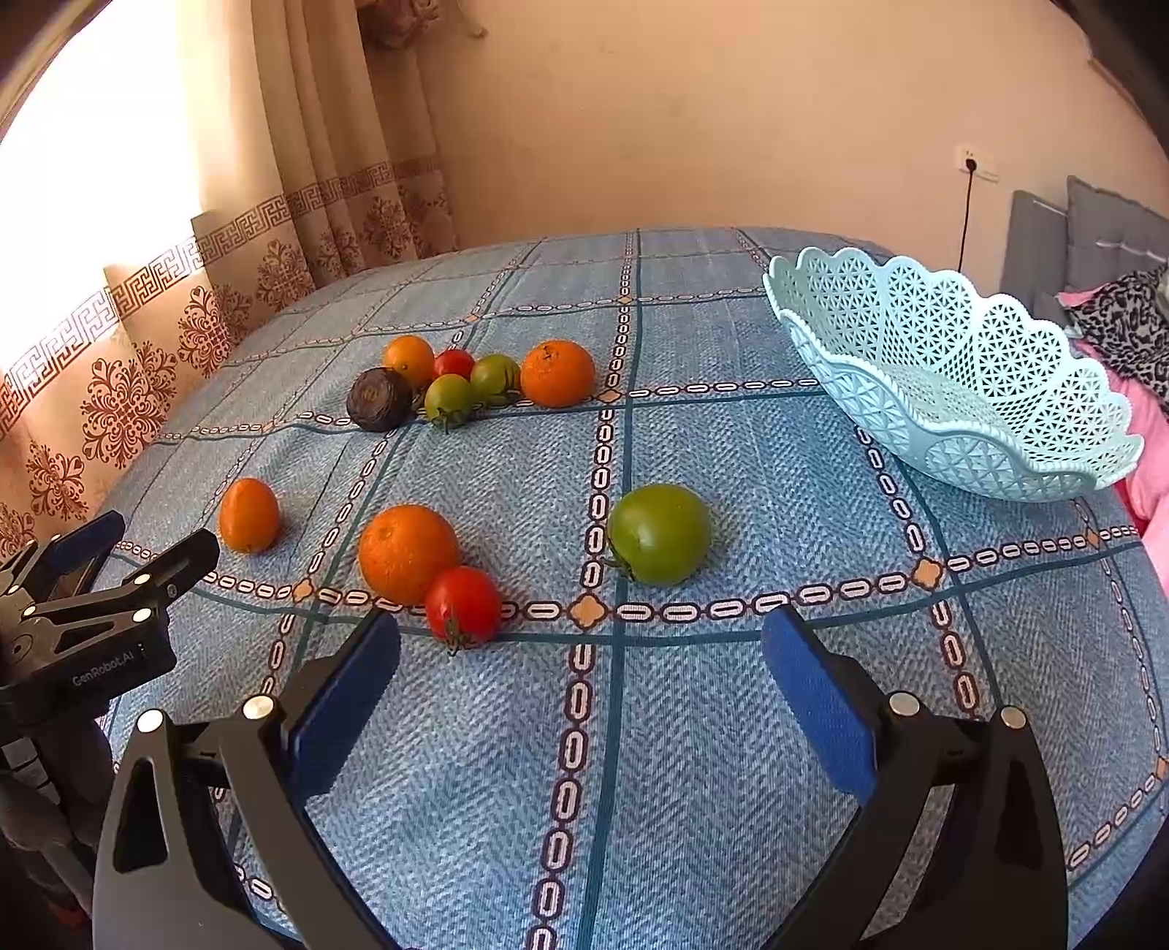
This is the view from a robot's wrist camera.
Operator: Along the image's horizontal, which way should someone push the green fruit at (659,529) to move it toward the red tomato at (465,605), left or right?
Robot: left
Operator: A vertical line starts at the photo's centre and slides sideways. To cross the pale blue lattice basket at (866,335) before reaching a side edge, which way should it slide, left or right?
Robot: right
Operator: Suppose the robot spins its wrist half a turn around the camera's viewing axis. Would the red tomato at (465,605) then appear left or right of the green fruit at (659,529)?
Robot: right
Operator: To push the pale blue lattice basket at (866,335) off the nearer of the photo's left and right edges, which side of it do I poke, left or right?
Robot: left
